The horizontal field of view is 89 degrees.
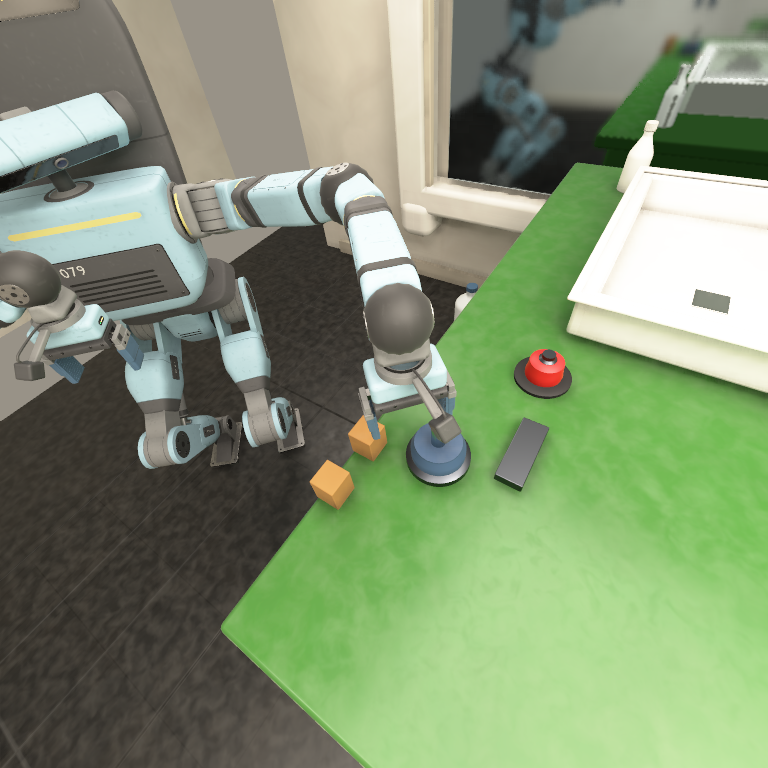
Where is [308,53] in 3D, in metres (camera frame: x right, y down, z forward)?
(-0.394, -1.723, 2.023)

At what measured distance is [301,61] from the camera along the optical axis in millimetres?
2074

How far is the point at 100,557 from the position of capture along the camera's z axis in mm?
1558

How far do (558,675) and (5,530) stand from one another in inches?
87.02

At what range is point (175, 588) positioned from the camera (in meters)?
1.454

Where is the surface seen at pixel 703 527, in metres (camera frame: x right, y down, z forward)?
(0.500, 0.224, 0.607)

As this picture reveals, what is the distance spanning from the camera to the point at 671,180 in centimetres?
109.4

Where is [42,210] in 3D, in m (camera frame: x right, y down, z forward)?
(-0.706, -0.359, 0.802)

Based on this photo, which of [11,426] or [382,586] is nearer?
[382,586]

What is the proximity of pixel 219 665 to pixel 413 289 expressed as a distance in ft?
4.836

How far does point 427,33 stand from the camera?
5.130 ft

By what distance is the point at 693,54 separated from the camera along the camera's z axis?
1.245 metres

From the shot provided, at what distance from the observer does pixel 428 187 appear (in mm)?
2019

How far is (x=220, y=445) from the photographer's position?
179.8 cm

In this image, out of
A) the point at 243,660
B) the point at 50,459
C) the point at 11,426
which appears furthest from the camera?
the point at 11,426

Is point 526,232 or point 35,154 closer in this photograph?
point 35,154

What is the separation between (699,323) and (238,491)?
1.661 metres

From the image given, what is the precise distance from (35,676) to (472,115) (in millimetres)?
2717

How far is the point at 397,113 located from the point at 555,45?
700 mm

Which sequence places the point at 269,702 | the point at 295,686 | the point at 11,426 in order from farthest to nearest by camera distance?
the point at 11,426, the point at 269,702, the point at 295,686

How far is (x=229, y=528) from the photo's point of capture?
158.4 cm

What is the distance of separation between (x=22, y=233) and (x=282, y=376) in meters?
1.333

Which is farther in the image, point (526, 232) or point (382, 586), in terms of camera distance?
point (526, 232)
